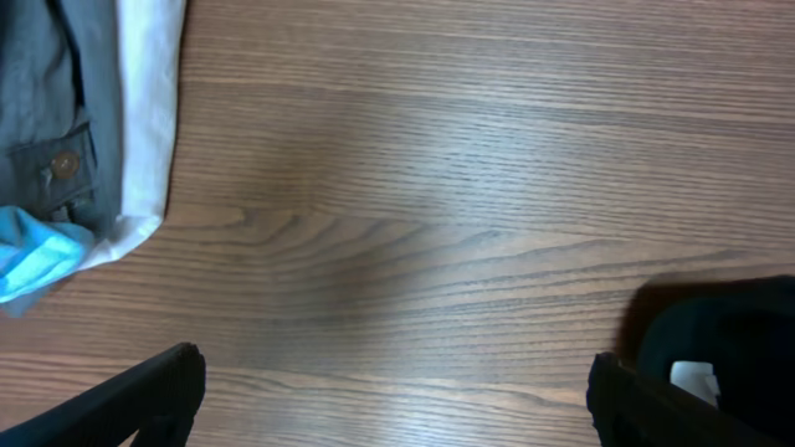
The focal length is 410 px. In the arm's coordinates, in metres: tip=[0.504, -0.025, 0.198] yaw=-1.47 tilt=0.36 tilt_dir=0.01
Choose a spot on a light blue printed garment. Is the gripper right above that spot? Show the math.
Light blue printed garment: at (45, 248)
Where the gripper would land: (389, 242)
Offset right in the picture ≈ -0.164 m
Offset up in the picture ≈ 0.012 m
Picture right, in the arm's axes = (cos(yaw), sin(yaw)) = (cos(-1.47), sin(-1.47)) = (0.101, -0.995)
Picture up, in the arm's axes = (-sin(yaw), cos(yaw)) = (0.995, 0.101)
Move = offset right × picture right + offset up × picture up = -0.164 × (0.101, -0.995) + 0.012 × (0.995, 0.101) = (-0.005, 0.164) m
Target = tip + move = (0.504, -0.025) + (-0.005, 0.164) = (0.499, 0.139) m
Distance to move = √((-0.005)² + 0.164²) = 0.164 m
Lined up (within 0.02 m)? 0.164 ≥ 0.02, so no
